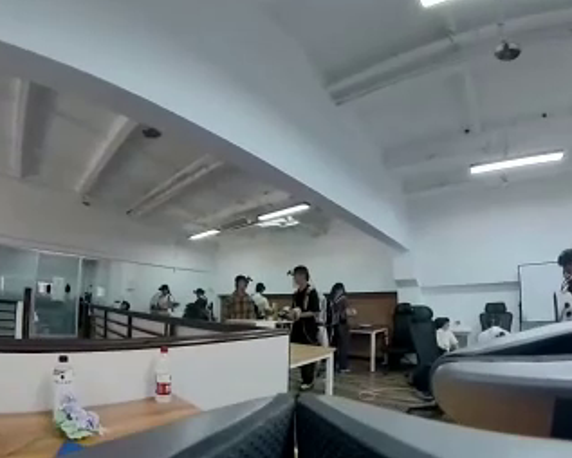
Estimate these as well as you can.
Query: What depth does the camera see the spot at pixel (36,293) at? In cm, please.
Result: 396.0 cm
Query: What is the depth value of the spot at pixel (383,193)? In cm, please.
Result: 380.7 cm
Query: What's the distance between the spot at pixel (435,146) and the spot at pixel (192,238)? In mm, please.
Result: 4848 mm
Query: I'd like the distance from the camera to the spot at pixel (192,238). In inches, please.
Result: 222.2 in
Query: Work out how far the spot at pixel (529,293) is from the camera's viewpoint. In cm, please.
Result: 328.2 cm
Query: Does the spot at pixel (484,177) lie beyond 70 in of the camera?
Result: Yes
